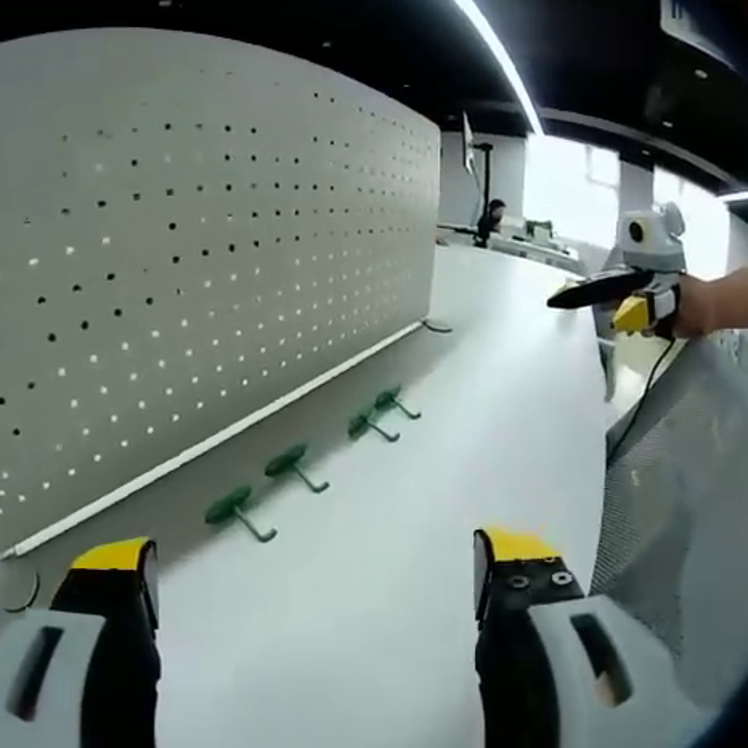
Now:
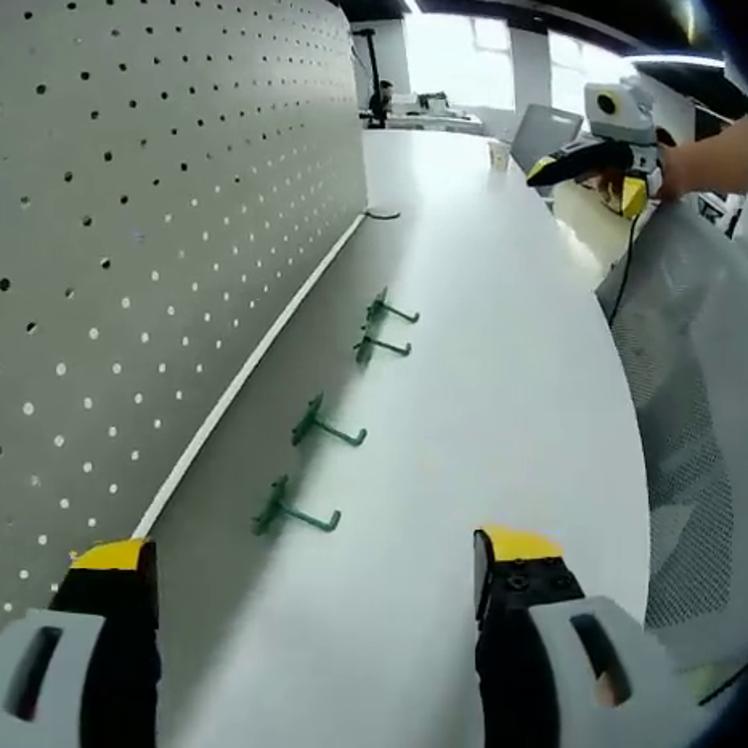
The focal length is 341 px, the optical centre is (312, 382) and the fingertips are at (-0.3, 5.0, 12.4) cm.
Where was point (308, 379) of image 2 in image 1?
[303, 436]
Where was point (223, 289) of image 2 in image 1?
[241, 353]
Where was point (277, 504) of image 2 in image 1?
[233, 507]
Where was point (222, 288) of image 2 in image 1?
[239, 351]
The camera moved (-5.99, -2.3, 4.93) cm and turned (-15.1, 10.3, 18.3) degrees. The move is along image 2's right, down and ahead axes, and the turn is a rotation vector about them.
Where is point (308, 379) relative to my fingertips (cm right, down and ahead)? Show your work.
Same point in image 1: (303, 436)
Lens distortion: small
Corrected for the turn = (303, 436) rotated by (15.1, -10.3, -18.3) degrees = (245, 357)
Shift in x = 245 − 308 = -63 px
Pixels from centre = 245 − 312 = -67 px
Depth = (focal length × move right − pixels from centre × move ahead) / shift = (341 × (-5.99) − (-67) × 4.93) / (-63) = (-2042.59 − (-330.31)) / (-63) = -1712.28 / (-63) = 27.2 cm
Right of the camera = (x − centre x) × depth / focal length = (308 − 312) × 27.2 / 341 = -0.3 cm
Down from the camera = (y − centre y) × depth / focal length = (379 − 382) × 27.2 / 341 = -0.2 cm
Offset = (right, down, depth) − fingertips = (-0.3, -0.2, 27.2) − (-0.3, 5.0, 12.4) = (0.0, -5.2, 14.8) cm
If I closed now, would that point be between the fingertips? no
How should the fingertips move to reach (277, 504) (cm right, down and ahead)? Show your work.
Same point in image 1: (233, 507)
Lens distortion: small
Corrected for the turn = (233, 507) rotated by (15.1, -10.3, -18.3) degrees = (203, 444)
Shift in x = 203 − 277 = -74 px
Pixels from centre = 203 − 312 = -109 px
Depth = (focal length × move right − pixels from centre × move ahead) / shift = (341 × (-5.99) − (-109) × 4.93) / (-74) = (-2042.59 − (-537.37)) / (-74) = -1505.22 / (-74) = 20.3 cm
Right of the camera ≈ -2.2 cm
Down from the camera ≈ 7.6 cm
Offset = (right, down, depth) − fingertips = (-2.2, 7.6, 20.3) − (-0.3, 5.0, 12.4) = (-1.9, 2.6, 7.9) cm
If I closed now, would that point be between the fingertips? no
